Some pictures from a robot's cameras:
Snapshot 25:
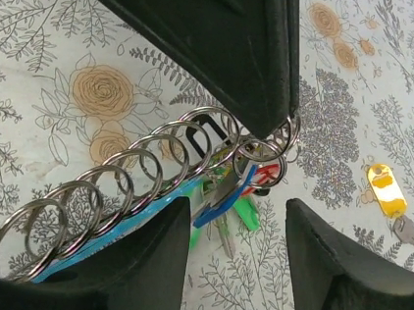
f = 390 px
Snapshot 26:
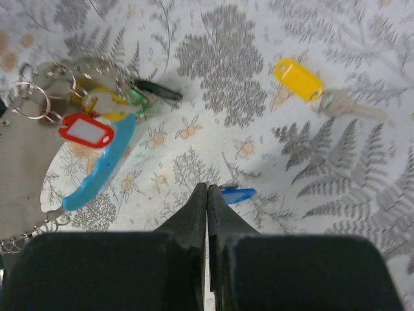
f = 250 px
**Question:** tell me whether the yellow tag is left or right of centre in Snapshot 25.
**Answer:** Right

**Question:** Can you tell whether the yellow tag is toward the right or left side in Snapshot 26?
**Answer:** Right

